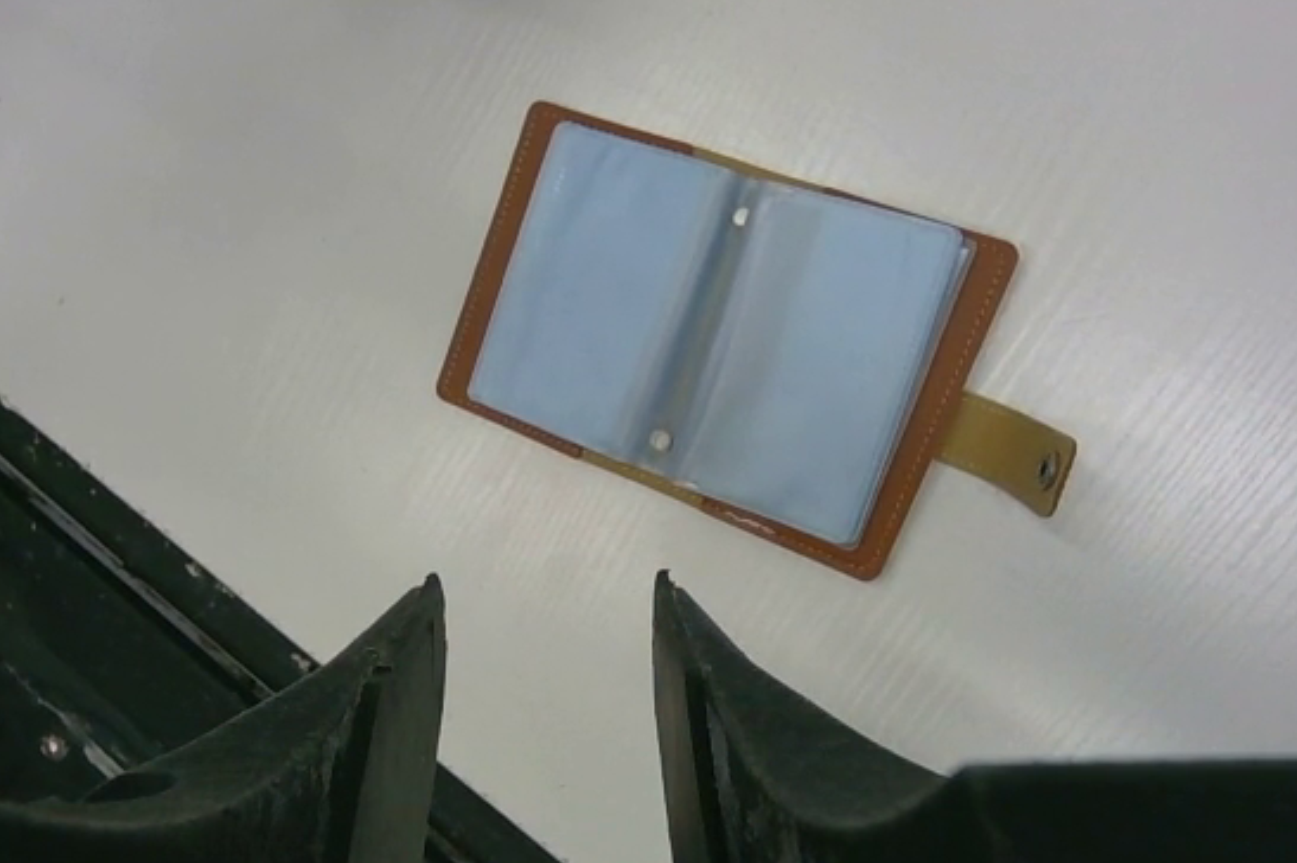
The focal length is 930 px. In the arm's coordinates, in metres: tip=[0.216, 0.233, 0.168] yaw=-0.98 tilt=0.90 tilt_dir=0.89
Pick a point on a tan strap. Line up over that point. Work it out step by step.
Tan strap: pixel (1013, 451)
Going straight down, the gripper lands at: (735, 535)
Gap right in the picture ≈ 0.080 m
Gap up in the picture ≈ 0.026 m
Picture right, in the arm's axes = (cos(yaw), sin(yaw)) = (cos(-0.98), sin(-0.98)) = (0.557, -0.830)
Picture up, in the arm's axes = (-sin(yaw), cos(yaw)) = (0.830, 0.557)
Move = gap right * picture right + gap up * picture up = 0.080 * (0.557, -0.830) + 0.026 * (0.830, 0.557) = (0.066, -0.052) m
Goal = tip + move = (0.216, 0.233) + (0.066, -0.052) = (0.282, 0.181) m
Length of the move = sqrt(0.066^2 + (-0.052)^2) = 0.084 m
Lined up before moving (within 0.02 m)? 0.084 >= 0.02, so no
